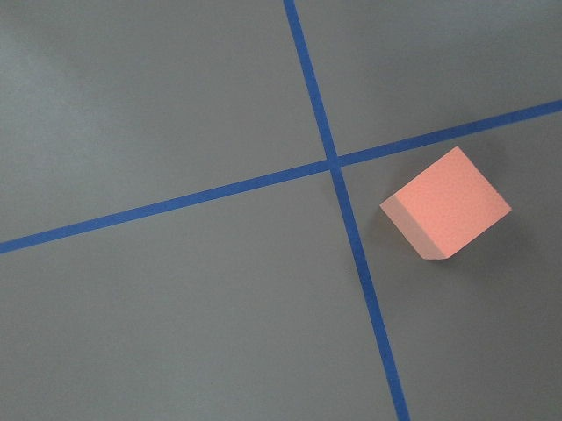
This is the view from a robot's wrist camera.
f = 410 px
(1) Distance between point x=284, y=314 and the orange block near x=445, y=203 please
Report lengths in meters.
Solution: 0.166 m.
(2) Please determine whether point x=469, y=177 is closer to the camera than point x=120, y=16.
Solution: Yes.
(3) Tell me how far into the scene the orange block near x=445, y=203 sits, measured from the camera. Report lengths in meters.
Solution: 0.307 m.
